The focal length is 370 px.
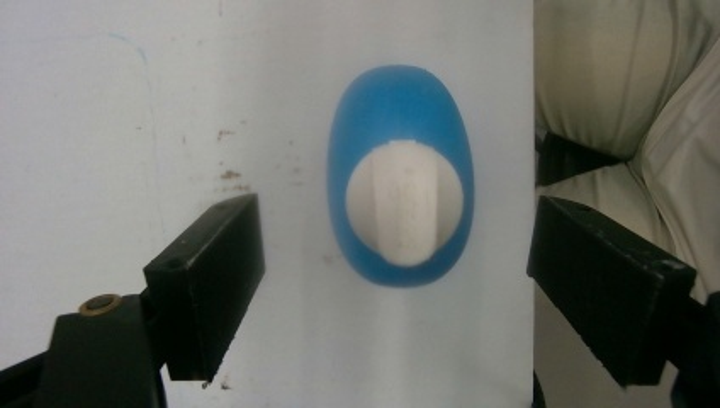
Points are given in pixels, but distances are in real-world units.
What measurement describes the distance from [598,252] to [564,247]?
0.43 inches

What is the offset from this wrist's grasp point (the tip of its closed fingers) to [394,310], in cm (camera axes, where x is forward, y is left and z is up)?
(18.6, -1.8, -7.8)

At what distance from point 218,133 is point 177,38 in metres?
0.081

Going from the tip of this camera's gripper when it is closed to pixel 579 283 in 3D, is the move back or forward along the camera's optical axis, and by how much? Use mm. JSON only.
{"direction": "back", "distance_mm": 30}

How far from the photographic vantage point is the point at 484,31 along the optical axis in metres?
0.274

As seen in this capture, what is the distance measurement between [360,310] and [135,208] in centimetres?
20.5

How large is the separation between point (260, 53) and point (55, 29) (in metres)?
0.170

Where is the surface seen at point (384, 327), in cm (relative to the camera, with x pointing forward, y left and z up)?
(30.2, -2.0, -10.0)

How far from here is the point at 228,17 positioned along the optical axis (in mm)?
285

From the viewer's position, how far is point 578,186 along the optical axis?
454 millimetres

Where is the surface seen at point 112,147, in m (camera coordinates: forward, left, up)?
(0.301, 0.204, 0.047)

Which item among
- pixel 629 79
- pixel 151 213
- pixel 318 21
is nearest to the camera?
pixel 318 21

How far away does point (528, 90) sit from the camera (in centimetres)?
27.7

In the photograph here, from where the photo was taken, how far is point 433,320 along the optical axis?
298 mm

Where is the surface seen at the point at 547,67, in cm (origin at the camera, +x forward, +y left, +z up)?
(41.0, -20.9, 15.4)

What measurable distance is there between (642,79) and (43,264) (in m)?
0.603

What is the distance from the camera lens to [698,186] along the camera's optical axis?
0.357m

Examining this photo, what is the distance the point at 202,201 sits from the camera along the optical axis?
0.985ft

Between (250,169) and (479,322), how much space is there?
0.222 m

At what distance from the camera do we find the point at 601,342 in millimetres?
77

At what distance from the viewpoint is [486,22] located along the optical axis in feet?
0.897

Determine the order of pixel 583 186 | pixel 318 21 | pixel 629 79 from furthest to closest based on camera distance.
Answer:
1. pixel 583 186
2. pixel 629 79
3. pixel 318 21

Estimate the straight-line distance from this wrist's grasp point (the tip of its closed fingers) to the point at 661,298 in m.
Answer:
0.066

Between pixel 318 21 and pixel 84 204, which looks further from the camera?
pixel 84 204

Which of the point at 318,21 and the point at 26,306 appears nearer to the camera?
the point at 318,21

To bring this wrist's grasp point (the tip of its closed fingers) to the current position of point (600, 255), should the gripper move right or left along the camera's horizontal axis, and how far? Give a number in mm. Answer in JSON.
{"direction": "right", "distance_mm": 41}

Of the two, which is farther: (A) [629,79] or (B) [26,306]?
(A) [629,79]
